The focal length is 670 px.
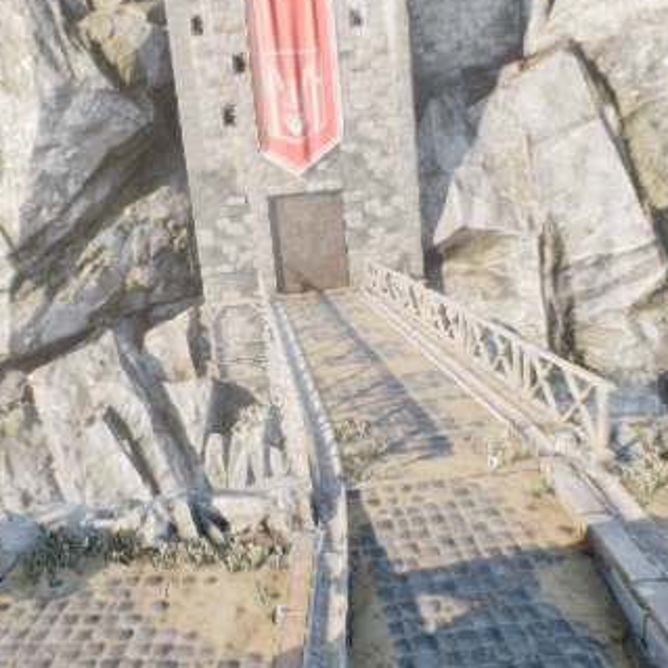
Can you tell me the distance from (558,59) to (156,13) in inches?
648

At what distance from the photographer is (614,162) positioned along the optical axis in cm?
2639

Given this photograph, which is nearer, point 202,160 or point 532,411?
point 532,411

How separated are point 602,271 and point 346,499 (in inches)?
770

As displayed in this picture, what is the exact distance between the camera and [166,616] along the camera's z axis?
7.33 m

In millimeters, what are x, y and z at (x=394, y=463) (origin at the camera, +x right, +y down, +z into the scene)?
(884, 2035, 10685)

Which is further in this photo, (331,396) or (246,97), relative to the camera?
(246,97)

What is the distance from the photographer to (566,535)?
29.6ft

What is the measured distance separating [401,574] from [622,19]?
26.7m

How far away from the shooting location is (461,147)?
28.8 metres

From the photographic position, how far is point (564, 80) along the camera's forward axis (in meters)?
27.5

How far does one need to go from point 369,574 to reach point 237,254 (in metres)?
20.0

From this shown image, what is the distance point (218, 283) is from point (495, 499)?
1919 centimetres

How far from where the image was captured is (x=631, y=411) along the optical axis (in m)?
23.9

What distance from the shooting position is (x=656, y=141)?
26.7 metres

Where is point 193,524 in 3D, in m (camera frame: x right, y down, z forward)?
(-1.95, 2.60, 8.95)

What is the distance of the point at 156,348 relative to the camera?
91.0 ft

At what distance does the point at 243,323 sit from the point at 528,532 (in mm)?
19754

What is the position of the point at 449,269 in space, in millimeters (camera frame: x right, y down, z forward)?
(4619, -2714, 28865)

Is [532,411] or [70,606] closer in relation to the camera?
[70,606]

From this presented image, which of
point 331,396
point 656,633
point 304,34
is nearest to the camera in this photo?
point 656,633

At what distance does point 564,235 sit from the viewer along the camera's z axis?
26.9 meters

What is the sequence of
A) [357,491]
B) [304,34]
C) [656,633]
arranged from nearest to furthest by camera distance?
[656,633] < [357,491] < [304,34]
